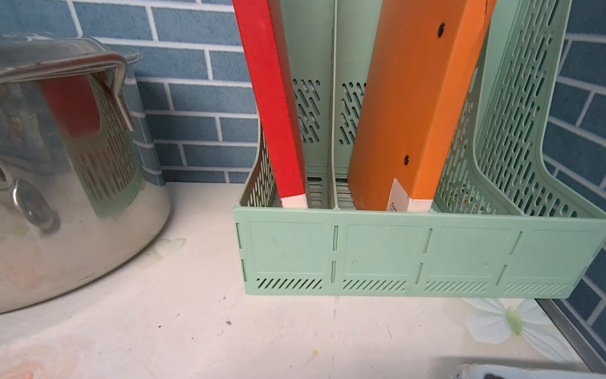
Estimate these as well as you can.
Query: dist the surface at x=406, y=309 to the surface at x=184, y=191? Tell me briefly.
Result: The surface at x=406, y=309 and the surface at x=184, y=191 sit about 0.365 meters from each other.
Query: dist the surface at x=347, y=169 to the surface at x=217, y=231? Tell me briefly.
Result: The surface at x=347, y=169 and the surface at x=217, y=231 sit about 0.208 meters from each other.
Query: dist the surface at x=219, y=84 to the surface at x=6, y=7? Tell me briefly.
Result: The surface at x=219, y=84 and the surface at x=6, y=7 sit about 0.267 meters from each other.
